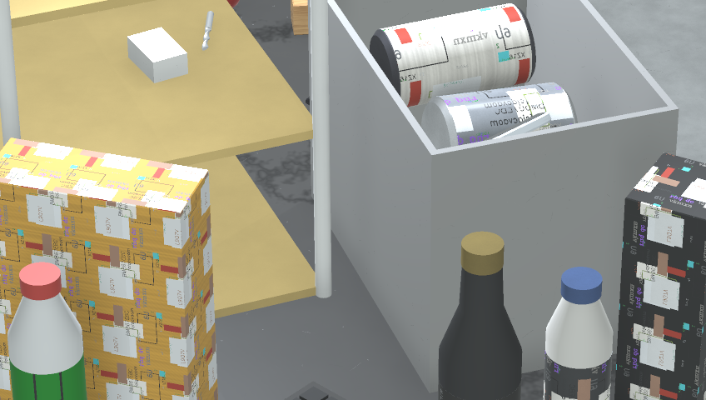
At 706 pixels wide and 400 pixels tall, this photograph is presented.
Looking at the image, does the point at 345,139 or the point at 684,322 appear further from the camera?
the point at 345,139

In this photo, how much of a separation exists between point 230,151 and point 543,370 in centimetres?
30.2

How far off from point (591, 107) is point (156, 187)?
0.425 m

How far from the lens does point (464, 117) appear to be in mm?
2256

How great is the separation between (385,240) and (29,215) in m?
0.319

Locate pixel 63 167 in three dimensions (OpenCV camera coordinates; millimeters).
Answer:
(-214, -24, 2114)

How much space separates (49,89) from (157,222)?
0.293 m

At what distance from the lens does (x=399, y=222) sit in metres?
2.236

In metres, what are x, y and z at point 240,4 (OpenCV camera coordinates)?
(-0.109, -0.189, 2.767)

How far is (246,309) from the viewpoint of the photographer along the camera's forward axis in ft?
7.666

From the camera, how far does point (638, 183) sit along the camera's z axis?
6.960 feet

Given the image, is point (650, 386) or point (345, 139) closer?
point (650, 386)

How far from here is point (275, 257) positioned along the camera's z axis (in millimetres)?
2388

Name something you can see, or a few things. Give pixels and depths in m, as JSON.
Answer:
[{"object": "can", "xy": [456, 53], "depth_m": 2.279}]

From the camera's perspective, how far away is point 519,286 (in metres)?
2.216

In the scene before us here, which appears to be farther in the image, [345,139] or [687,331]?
[345,139]

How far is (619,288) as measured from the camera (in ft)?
7.383

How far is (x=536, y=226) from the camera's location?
2.190m
